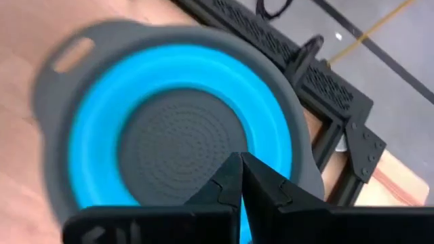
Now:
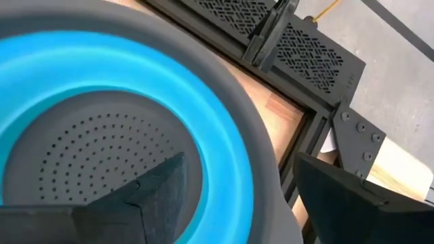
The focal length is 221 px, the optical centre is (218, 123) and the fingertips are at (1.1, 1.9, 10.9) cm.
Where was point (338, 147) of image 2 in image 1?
[348, 148]
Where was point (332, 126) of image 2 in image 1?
[344, 132]
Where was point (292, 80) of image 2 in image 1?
[316, 96]
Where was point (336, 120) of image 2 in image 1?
[348, 128]
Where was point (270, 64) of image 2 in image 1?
[300, 83]
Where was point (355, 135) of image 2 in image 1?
[362, 141]
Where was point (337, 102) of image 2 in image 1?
[348, 115]
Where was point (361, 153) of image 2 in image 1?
[367, 154]
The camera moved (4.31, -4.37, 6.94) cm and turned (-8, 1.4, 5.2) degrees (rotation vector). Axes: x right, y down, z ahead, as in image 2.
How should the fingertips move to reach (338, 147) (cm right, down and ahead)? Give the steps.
Match in image 1: (348, 148)
Lens distortion: small
Without the rotation = (348, 148) rotated by (8, -1.4, -5.2) degrees = (341, 106)
Parallax in y = 106 - 147 = -41 px
Pixels from centre = 106 - 123 = -17 px
Depth = (focal length * move down - pixels from centre * move ahead) / parallax = (221 * (-4.37) - (-17) * 6.94) / (-41) = (-965.77 - (-117.98)) / (-41) = -847.79 / (-41) = 20.7 cm
Right of the camera = (x - centre x) * depth / focal length = (338 - 218) * 20.7 / 221 = 11.2 cm
Down from the camera = (y - centre y) * depth / focal length = (147 - 123) * 20.7 / 221 = 2.2 cm
From the fingertips = (right, down, depth) - fingertips = (11.2, 2.2, 20.7) - (1.1, 1.9, 10.9) = (10.1, 0.3, 9.8) cm
If I closed now, would that point be between the fingertips? no
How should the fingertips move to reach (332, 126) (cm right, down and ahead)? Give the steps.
Match in image 1: (344, 132)
Lens distortion: small
Without the rotation = (344, 132) rotated by (8, -1.4, -5.2) degrees = (337, 90)
Parallax in y = 90 - 126 = -36 px
Pixels from centre = 90 - 123 = -33 px
Depth = (focal length * move down - pixels from centre * move ahead) / parallax = (221 * (-4.37) - (-33) * 6.94) / (-36) = (-965.77 - (-229.02)) / (-36) = -736.75 / (-36) = 20.5 cm
Right of the camera = (x - centre x) * depth / focal length = (332 - 218) * 20.5 / 221 = 10.6 cm
Down from the camera = (y - centre y) * depth / focal length = (126 - 123) * 20.5 / 221 = 0.3 cm
From the fingertips = (right, down, depth) - fingertips = (10.6, 0.3, 20.5) - (1.1, 1.9, 10.9) = (9.5, -1.6, 9.6) cm
If I closed now, would that point be between the fingertips? no
